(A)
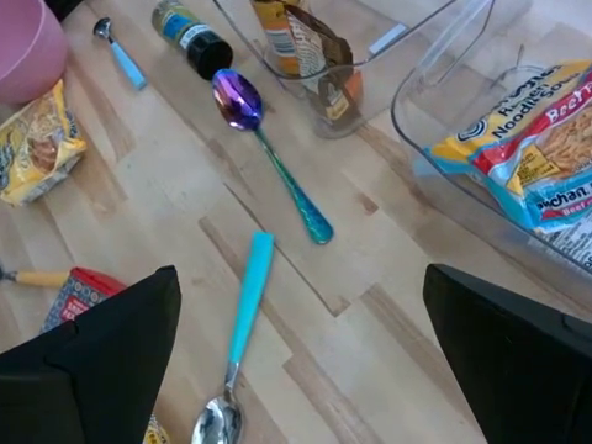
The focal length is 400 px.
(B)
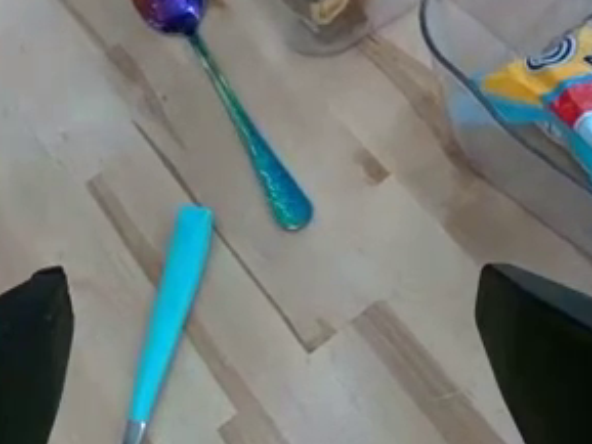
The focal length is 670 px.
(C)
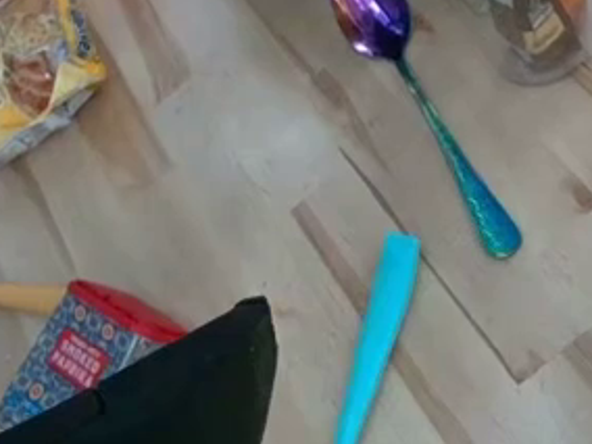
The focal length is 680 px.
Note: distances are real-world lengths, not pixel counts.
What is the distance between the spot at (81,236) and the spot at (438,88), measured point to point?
Approximately 24.1 cm.
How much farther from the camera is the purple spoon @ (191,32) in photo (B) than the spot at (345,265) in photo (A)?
5.4 cm.
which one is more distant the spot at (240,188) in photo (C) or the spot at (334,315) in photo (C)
The spot at (240,188) in photo (C).
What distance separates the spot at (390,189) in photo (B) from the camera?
Approximately 33.9 cm.
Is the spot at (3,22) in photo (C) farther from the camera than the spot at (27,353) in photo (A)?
Yes.
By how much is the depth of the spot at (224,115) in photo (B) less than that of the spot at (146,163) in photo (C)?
8.7 cm.
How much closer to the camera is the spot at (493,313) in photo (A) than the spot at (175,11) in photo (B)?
28.7 cm.
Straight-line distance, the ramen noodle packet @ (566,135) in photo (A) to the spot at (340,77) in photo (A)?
Approximately 15.3 cm.
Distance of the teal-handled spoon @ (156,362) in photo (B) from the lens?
Approximately 32.8 cm.
